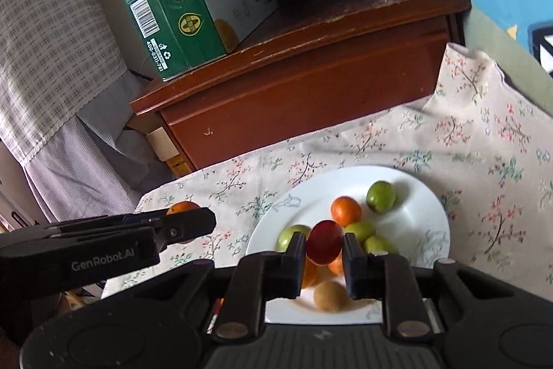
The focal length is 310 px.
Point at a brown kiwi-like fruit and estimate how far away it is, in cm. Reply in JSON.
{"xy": [330, 295], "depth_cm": 23.6}
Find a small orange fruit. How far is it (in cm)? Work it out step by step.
Pixel: (345, 211)
Edges: (331, 216), (359, 205)
Size in the image = √((359 - 331)² + (216 - 205)²) = 30 px
Physical size ≈ 3.1 cm
Depth = focal length · physical size / size in the image = 310 · 3.1 / 30 = 32.0 cm
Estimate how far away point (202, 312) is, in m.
0.073
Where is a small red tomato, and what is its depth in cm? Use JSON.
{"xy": [324, 242], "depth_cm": 13.8}
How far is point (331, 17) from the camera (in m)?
0.342
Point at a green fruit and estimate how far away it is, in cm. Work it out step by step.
Pixel: (381, 196)
Edges: (371, 210), (391, 183)
Size in the image = √((391 - 371)² + (210 - 183)²) = 34 px
Physical size ≈ 3.3 cm
Depth = focal length · physical size / size in the image = 310 · 3.3 / 34 = 30.1 cm
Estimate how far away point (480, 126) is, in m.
0.349
